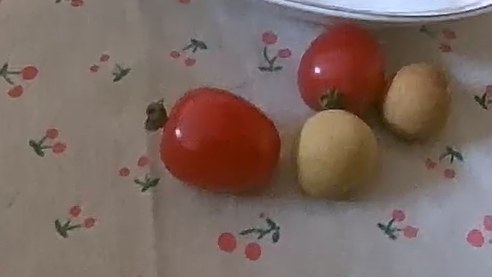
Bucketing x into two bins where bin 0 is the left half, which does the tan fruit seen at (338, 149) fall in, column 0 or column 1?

column 1

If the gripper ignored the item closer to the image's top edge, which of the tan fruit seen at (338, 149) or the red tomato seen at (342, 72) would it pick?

the tan fruit

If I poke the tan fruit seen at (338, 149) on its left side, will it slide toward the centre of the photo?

no

